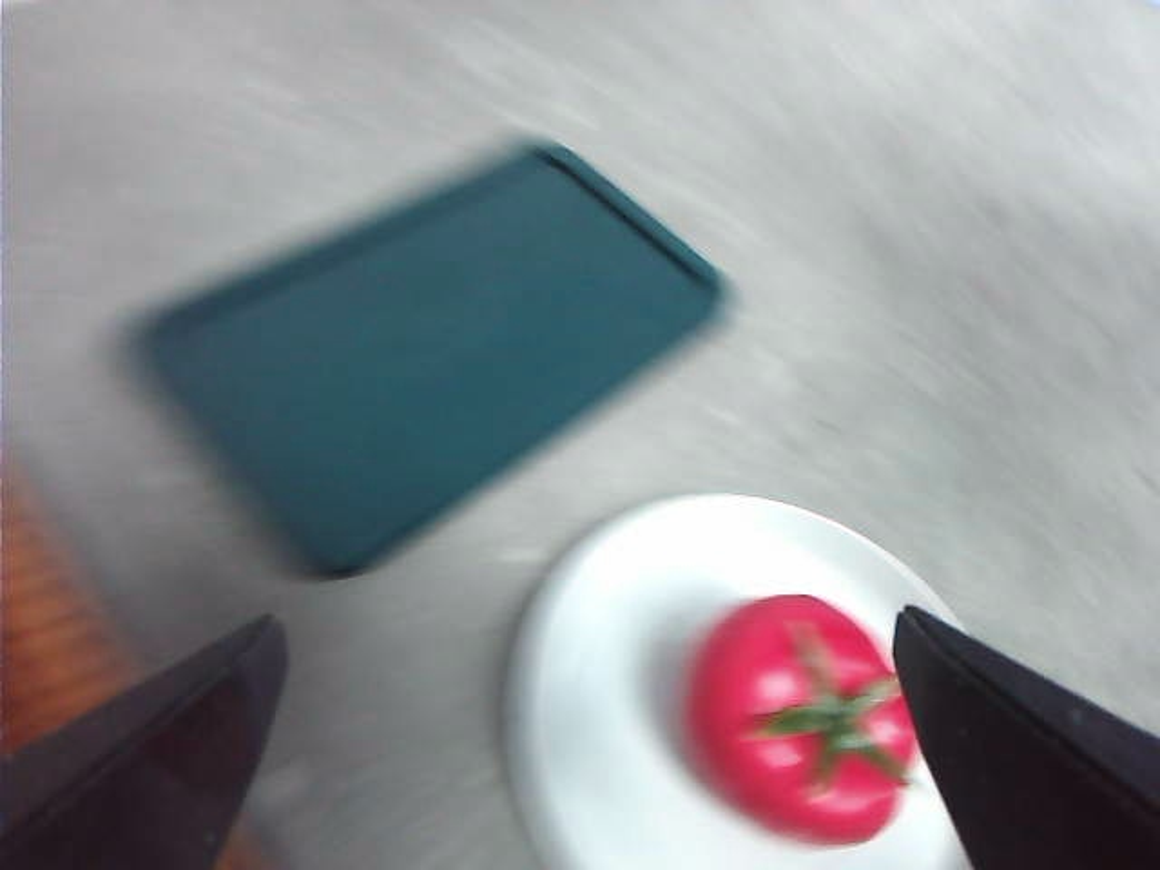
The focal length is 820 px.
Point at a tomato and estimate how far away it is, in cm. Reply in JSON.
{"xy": [800, 725], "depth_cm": 26.0}
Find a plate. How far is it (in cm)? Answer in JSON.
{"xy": [609, 796], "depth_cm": 29.4}
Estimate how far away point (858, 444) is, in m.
0.404
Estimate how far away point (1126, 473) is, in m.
0.422
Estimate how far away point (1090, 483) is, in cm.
41.4
